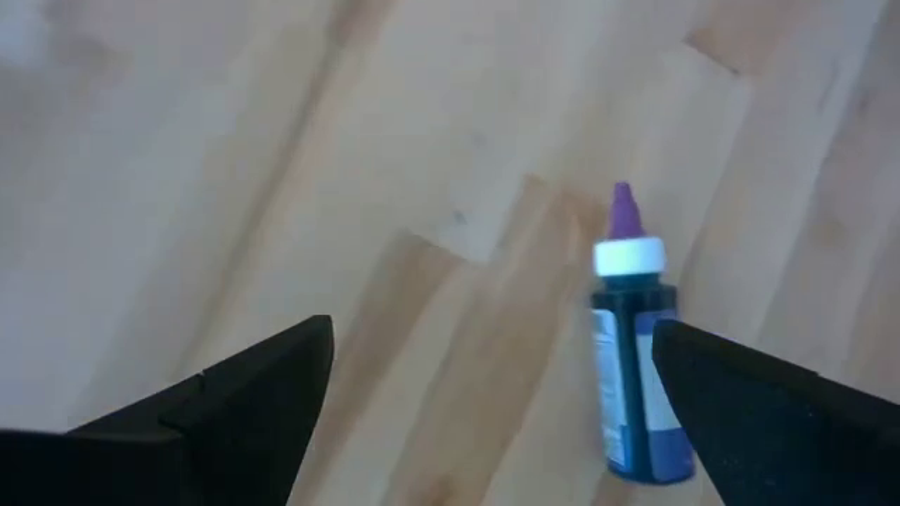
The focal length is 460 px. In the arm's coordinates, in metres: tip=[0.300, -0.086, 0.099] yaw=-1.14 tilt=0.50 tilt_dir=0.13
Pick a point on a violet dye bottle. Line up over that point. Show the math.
Violet dye bottle: at (644, 437)
Where the gripper would land: (444, 326)
Error right in the image ~ 0.072 m
Error up in the image ~ -0.042 m
Image right, in the arm's axes = (cos(yaw), sin(yaw)) = (cos(-1.14), sin(-1.14)) = (0.418, -0.909)
Image up, in the arm's axes = (-sin(yaw), cos(yaw)) = (0.909, 0.418)
Move = error right * image right + error up * image up = 0.072 * (0.418, -0.909) + (-0.042) * (0.909, 0.418) = (-0.008, -0.083) m
Target = tip + move = (0.300, -0.086) + (-0.008, -0.083) = (0.292, -0.169) m
Length of the move = sqrt((-0.008)**2 + (-0.083)**2) = 0.083 m
Lined up to begin with (within 0.02 m)? 0.083 >= 0.02, so no
